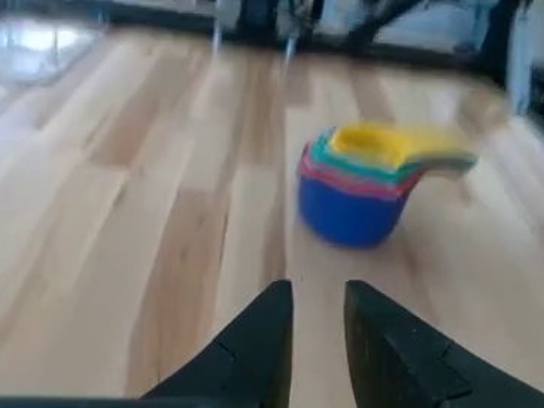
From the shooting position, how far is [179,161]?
1.411 feet

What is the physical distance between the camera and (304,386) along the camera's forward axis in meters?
0.258

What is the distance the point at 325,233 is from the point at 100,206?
16.9cm

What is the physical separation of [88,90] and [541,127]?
21.85 inches

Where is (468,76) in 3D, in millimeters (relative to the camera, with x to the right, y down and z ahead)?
(309, -199, 755)

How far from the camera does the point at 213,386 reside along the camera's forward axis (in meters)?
0.060

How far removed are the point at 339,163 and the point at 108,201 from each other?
17.7 cm

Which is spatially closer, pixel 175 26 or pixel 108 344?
pixel 108 344

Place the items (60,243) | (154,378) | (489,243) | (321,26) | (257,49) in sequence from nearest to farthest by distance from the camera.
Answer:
(154,378), (60,243), (489,243), (257,49), (321,26)

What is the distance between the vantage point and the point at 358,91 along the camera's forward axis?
2.083 ft

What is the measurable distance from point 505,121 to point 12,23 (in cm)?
58.7

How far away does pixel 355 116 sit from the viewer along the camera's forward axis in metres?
0.565

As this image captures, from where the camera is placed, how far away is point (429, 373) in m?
0.064

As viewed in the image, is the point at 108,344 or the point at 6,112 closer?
the point at 108,344

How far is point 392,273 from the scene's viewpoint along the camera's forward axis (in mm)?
345

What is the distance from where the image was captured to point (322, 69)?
68.9 centimetres

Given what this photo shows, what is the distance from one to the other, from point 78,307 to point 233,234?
119 millimetres

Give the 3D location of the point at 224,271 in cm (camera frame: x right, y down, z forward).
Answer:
(-3.2, 4.6, 32.4)

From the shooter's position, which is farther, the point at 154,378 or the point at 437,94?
the point at 437,94

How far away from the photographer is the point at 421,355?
7.0 centimetres

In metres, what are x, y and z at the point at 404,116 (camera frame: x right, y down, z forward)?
(0.160, -0.105, 0.584)

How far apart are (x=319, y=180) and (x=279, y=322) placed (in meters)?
0.257

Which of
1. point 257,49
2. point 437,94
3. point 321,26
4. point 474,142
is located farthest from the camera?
point 321,26
